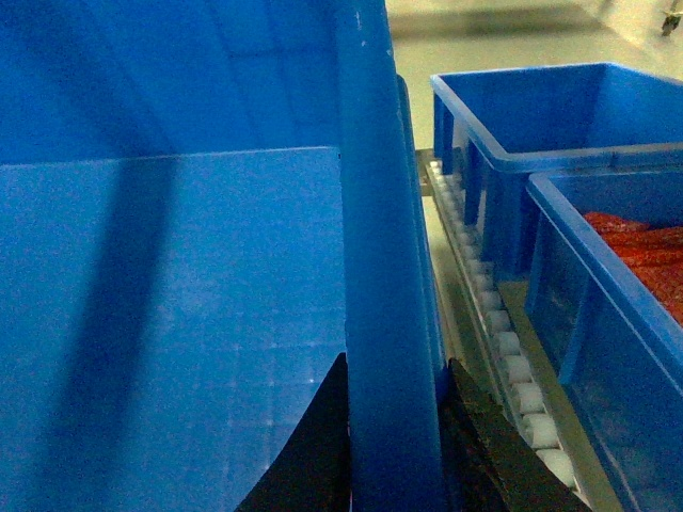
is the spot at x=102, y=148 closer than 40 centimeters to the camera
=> Yes.
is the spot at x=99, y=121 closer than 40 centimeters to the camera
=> Yes.
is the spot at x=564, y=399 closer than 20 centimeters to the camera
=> No.
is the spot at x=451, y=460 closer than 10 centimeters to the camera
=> Yes.
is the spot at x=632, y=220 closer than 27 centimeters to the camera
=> No.
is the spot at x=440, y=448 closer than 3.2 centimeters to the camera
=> No.
